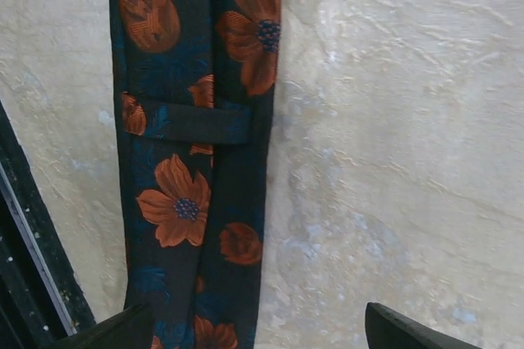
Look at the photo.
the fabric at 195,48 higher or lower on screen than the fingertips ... higher
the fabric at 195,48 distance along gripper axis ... 0.051 m
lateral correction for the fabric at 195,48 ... left by 0.021 m
